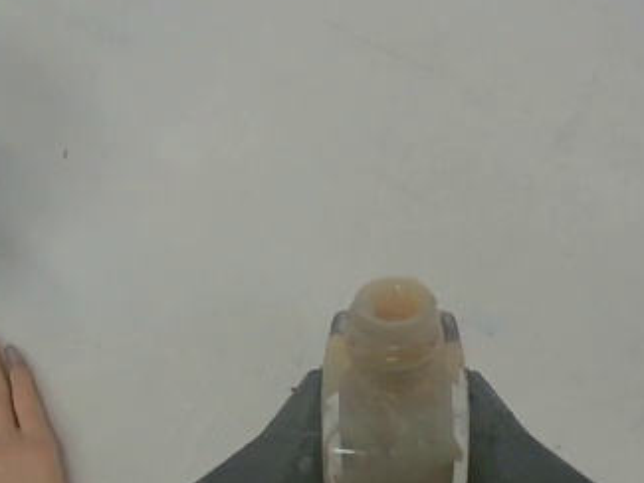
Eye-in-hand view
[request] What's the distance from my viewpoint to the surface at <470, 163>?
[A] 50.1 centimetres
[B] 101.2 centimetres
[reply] A
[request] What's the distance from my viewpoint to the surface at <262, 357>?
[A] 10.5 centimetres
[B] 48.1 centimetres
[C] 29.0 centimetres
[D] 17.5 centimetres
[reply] B
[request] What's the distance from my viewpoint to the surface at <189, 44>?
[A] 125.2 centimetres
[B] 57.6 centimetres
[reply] B
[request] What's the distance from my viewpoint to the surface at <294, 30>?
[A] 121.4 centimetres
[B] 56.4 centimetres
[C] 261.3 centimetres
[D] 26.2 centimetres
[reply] B
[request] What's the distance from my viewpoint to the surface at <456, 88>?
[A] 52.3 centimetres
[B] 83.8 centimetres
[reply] A
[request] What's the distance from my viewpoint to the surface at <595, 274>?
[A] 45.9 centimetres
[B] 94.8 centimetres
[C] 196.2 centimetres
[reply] A
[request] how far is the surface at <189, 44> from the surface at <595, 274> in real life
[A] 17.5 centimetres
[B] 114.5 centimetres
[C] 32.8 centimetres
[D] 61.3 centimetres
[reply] C
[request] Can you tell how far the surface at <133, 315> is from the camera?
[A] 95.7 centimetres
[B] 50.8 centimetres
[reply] B
